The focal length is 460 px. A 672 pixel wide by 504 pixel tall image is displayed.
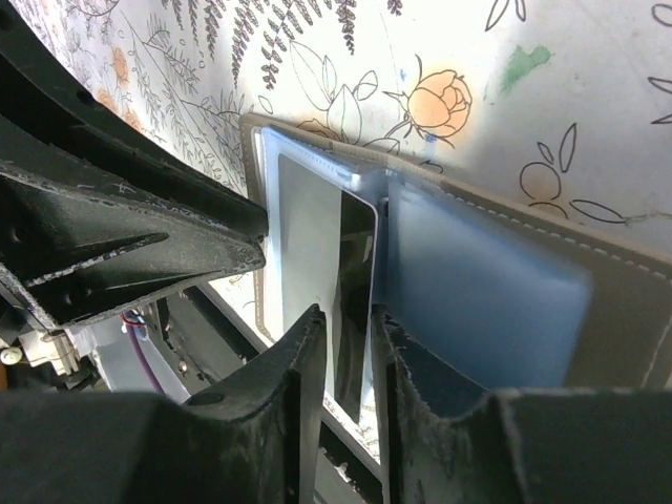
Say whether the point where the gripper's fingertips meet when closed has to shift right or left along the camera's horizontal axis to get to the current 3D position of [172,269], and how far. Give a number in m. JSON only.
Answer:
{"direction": "left", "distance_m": 0.065}

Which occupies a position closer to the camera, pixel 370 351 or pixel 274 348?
pixel 274 348

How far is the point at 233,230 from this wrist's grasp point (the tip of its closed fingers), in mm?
52

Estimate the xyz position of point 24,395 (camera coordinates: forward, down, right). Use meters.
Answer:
(0.035, 0.011, -0.024)

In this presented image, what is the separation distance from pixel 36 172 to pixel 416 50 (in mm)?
114

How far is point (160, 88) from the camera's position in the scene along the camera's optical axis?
23.1 centimetres

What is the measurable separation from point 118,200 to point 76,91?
50 mm

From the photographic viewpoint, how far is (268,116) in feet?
0.556

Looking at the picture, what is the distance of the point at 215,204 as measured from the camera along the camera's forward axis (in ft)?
0.576

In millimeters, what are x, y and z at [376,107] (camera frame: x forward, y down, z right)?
(129, -41, 11)

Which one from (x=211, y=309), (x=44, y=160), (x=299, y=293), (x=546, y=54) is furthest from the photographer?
(x=211, y=309)

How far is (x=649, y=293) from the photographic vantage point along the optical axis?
0.090m

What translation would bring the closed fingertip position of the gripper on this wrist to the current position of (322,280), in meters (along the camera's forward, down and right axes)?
(0.004, -0.010, -0.008)

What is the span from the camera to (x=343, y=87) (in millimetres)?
136

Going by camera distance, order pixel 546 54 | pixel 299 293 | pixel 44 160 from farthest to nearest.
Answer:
pixel 299 293 > pixel 44 160 > pixel 546 54

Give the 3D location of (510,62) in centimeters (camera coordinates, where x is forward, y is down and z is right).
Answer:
(9.6, -4.1, 3.7)

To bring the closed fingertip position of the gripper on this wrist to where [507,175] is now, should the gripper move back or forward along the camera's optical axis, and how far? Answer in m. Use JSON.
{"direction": "back", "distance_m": 0.044}

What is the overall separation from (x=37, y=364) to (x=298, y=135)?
1483 mm

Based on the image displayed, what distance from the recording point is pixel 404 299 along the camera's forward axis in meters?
0.127

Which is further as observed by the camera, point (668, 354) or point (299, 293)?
point (299, 293)

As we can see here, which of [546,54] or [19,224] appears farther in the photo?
[19,224]

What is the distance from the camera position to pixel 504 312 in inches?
3.90

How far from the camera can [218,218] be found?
0.178m

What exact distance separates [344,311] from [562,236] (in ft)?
0.235

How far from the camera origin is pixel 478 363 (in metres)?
0.110

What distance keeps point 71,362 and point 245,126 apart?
4.559 feet

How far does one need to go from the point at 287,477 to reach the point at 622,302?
0.077 metres
